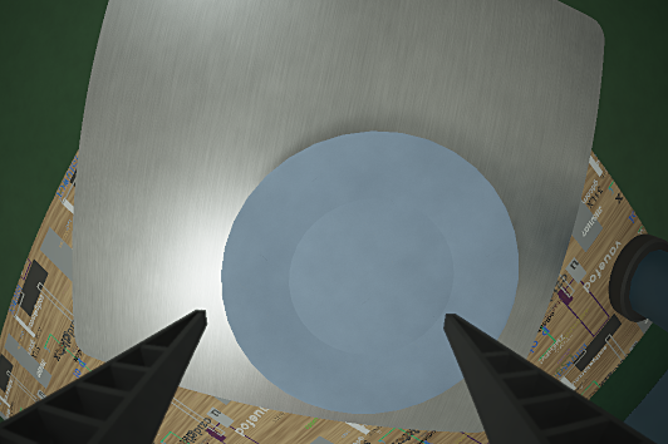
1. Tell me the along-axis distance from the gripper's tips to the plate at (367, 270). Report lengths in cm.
~17.0 cm
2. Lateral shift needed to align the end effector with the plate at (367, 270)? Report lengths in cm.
3.1 cm right
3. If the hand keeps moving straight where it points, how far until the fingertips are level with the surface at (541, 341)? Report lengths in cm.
~17.4 cm
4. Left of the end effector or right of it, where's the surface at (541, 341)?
Right
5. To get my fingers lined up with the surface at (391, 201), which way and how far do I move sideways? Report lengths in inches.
1.9 in right
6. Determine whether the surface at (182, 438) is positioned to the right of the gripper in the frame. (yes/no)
No
